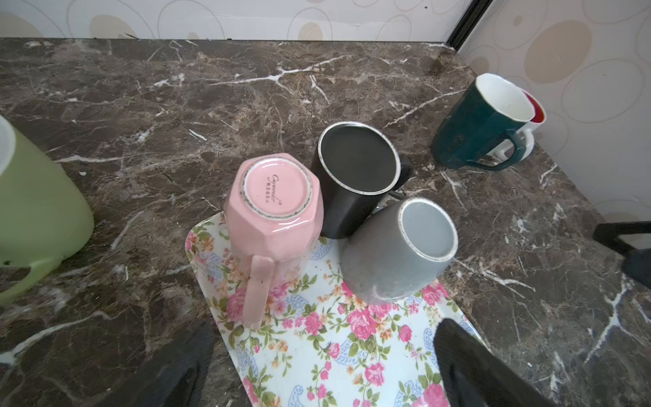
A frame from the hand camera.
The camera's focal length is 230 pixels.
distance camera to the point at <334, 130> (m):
0.213
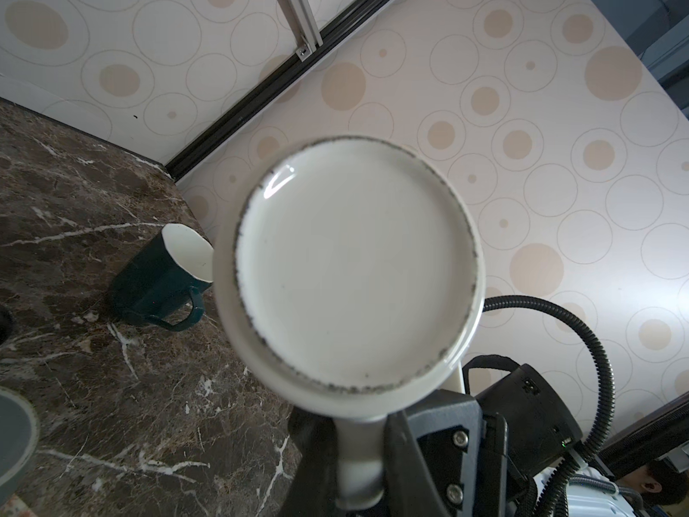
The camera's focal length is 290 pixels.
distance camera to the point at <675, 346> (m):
0.534
